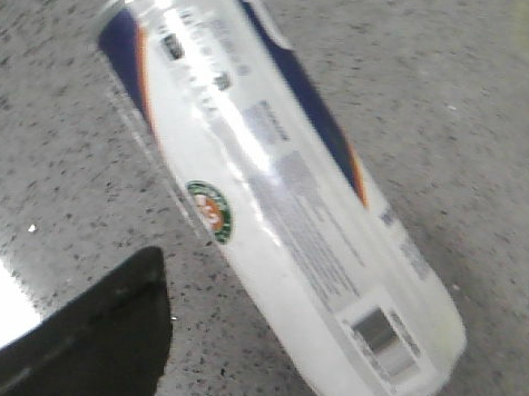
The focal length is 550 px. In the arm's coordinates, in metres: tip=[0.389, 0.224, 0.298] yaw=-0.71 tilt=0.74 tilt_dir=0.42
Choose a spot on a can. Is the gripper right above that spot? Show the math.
Can: at (219, 151)
Where the gripper would land: (230, 296)
Offset right in the image ≈ -0.018 m
Offset up in the image ≈ 0.052 m
Image right, in the arm's axes = (cos(yaw), sin(yaw)) = (cos(-0.71), sin(-0.71)) = (0.758, -0.652)
Image up, in the arm's axes = (-sin(yaw), cos(yaw)) = (0.652, 0.758)
Move = offset right · image right + offset up · image up = -0.018 · (0.758, -0.652) + 0.052 · (0.652, 0.758) = (0.020, 0.051) m
Goal = tip + move = (0.389, 0.224) + (0.020, 0.051) = (0.409, 0.275) m
Length of the move = √(0.020² + 0.051²) = 0.055 m
Lined up (within 0.02 m)? 0.055 ≥ 0.02, so no
